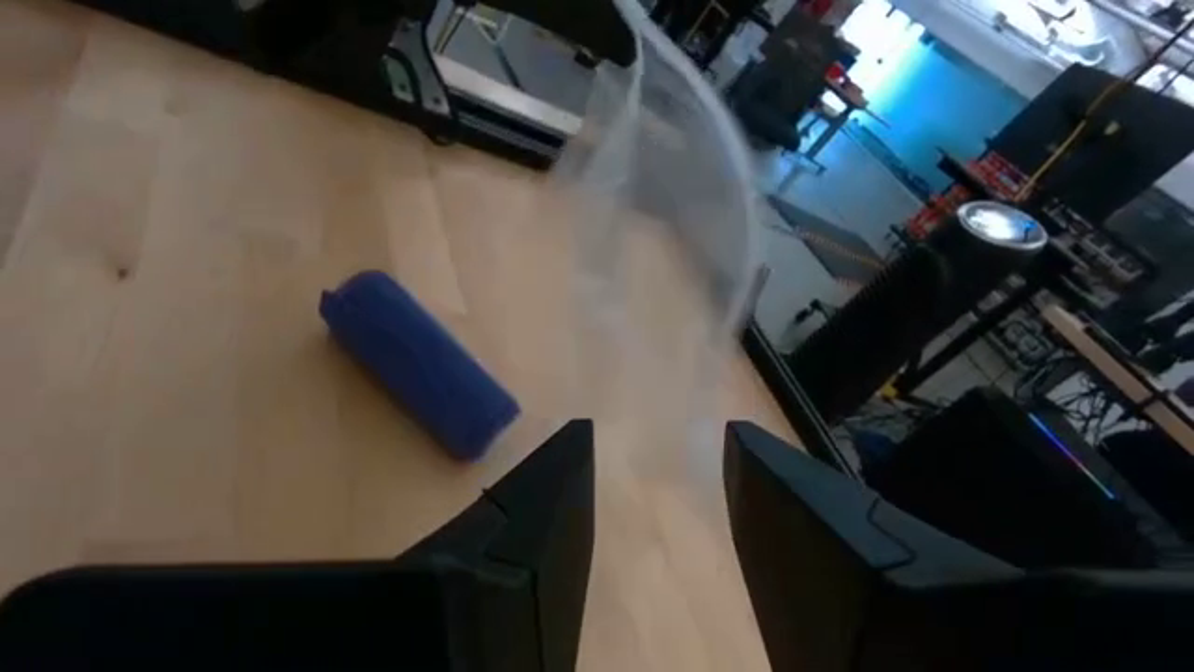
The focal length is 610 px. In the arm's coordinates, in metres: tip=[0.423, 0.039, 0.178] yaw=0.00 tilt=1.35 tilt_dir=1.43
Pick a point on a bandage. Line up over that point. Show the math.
Bandage: at (420, 364)
Spot straight below the gripper: below the image
Gap right in the image: about -0.033 m
Gap up in the image: about 0.157 m
Image right, in the arm's axes = (cos(yaw), sin(yaw)) = (cos(0.00), sin(0.00)) = (1.000, 0.000)
Image up, in the arm's axes = (-sin(yaw), cos(yaw)) = (0.000, 1.000)
Move = gap right * image right + gap up * image up = -0.033 * (1.000, 0.000) + 0.157 * (0.000, 1.000) = (-0.033, 0.157) m
Goal = tip + move = (0.423, 0.039) + (-0.033, 0.157) = (0.390, 0.196) m
Length of the move = sqrt((-0.033)^2 + 0.157^2) = 0.160 m
Already lined up (within 0.02 m)? 0.160 >= 0.02, so no
